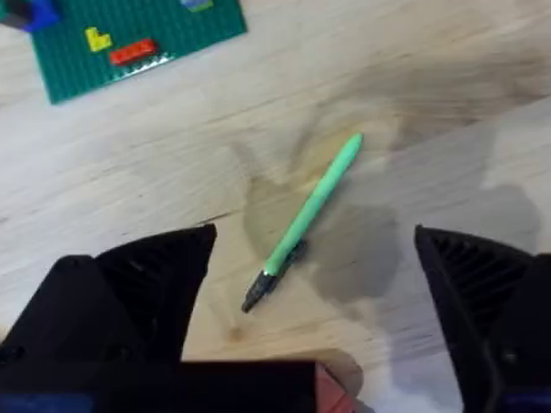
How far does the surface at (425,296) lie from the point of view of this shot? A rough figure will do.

29 cm.

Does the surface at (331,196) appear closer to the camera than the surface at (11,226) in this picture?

Yep.

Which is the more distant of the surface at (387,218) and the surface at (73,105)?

The surface at (73,105).

